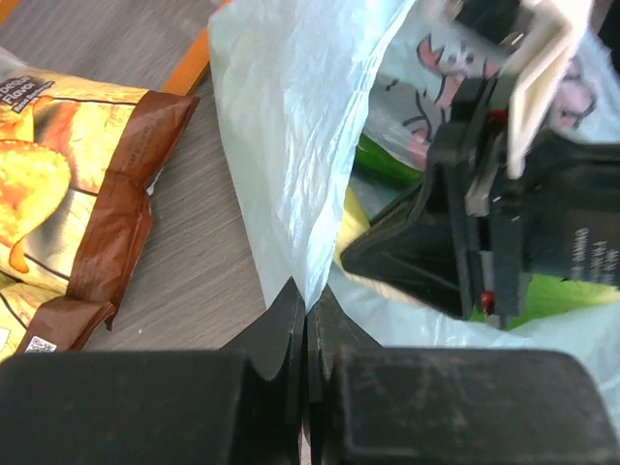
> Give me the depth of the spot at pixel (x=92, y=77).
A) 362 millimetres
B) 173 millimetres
A) 362 millimetres
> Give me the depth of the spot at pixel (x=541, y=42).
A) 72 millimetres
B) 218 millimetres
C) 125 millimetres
C) 125 millimetres
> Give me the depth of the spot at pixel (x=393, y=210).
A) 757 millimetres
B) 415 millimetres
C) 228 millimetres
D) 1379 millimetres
C) 228 millimetres
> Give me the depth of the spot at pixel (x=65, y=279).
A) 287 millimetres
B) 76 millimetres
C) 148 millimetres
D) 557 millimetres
A) 287 millimetres
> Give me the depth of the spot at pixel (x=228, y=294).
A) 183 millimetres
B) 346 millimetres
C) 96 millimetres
B) 346 millimetres
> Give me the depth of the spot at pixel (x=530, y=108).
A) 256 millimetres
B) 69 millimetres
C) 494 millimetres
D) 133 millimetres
D) 133 millimetres
